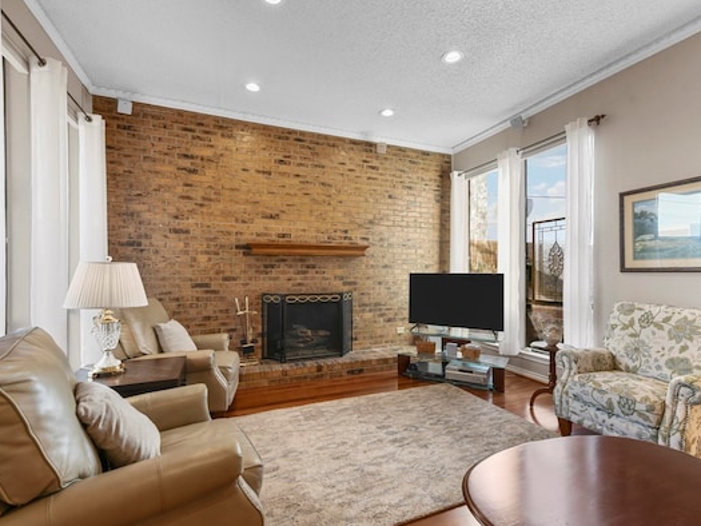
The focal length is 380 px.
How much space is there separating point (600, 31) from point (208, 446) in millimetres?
3670

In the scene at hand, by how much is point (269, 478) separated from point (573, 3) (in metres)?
3.57

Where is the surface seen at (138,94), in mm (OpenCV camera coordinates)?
(-2156, -1714, 3900)

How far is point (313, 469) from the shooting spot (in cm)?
225

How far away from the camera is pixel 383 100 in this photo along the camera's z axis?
4.00 metres

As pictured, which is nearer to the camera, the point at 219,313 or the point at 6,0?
the point at 6,0

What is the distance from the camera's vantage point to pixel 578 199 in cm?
351

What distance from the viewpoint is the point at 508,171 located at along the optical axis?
441 centimetres

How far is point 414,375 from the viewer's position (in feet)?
13.8

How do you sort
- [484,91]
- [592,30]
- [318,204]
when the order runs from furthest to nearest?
[318,204], [484,91], [592,30]

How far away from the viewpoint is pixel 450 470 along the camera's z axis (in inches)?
87.2

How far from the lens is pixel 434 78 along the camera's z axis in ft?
11.6

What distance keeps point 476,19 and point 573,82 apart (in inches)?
59.8

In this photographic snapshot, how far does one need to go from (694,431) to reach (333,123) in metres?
4.25

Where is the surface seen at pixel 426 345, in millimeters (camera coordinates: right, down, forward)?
(860, 928, 4214)

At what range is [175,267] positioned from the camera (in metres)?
4.04

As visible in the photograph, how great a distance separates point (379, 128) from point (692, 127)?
3.03m

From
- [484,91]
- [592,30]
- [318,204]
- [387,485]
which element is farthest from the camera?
[318,204]

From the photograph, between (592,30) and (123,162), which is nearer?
(592,30)

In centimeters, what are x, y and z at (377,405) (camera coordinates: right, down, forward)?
(24, 127, 333)

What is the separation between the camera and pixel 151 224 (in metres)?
3.96

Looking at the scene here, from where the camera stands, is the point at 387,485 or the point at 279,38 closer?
the point at 387,485

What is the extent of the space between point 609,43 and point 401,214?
110 inches
